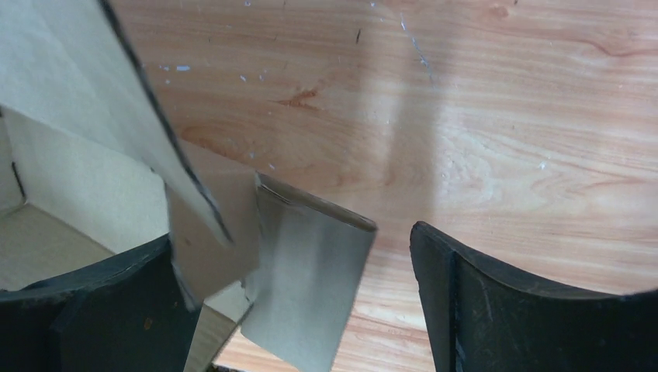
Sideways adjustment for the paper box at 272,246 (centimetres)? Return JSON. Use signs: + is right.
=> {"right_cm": -1.5}
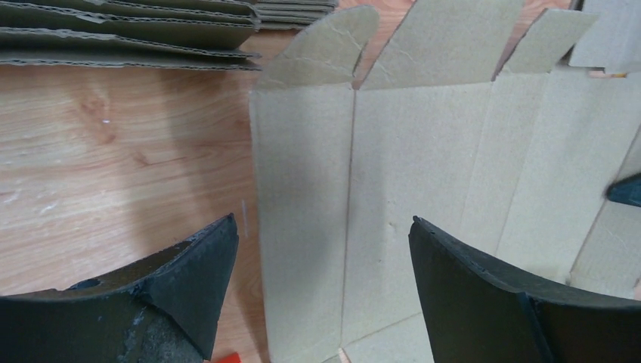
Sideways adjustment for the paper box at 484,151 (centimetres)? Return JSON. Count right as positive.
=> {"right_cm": 10.0}
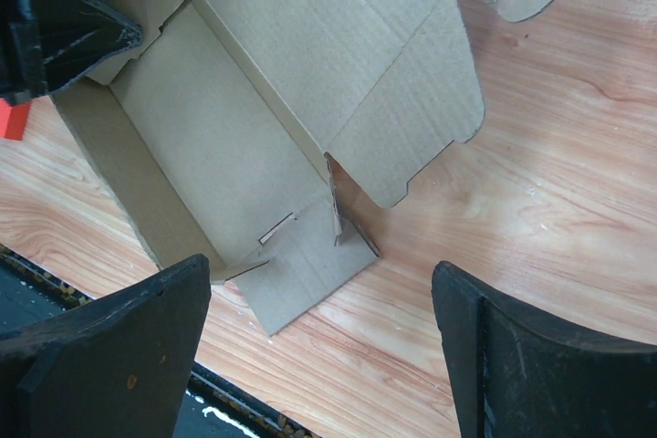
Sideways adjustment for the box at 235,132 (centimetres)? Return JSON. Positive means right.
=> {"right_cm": -6.1}
